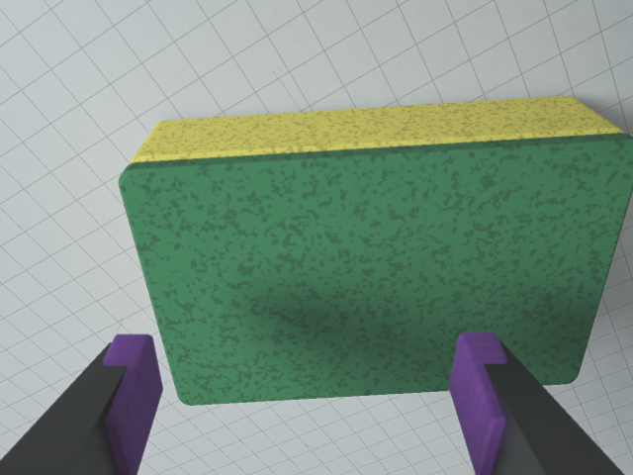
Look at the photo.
**Question:** Guess how far pixel <234, 368> is from the lens. Measure in inches. A rough figure will do.
**Answer:** approximately 5 inches

**Question:** I need the actual distance from pixel <234, 368> to the sponge at pixel <375, 242>, not the on-screen one. Measure in inches. A rough figure will do.
**Answer:** approximately 2 inches

**Question:** Verify: pixel <89, 327> has smaller depth from the camera than pixel <510, 237>.
**Answer:** no

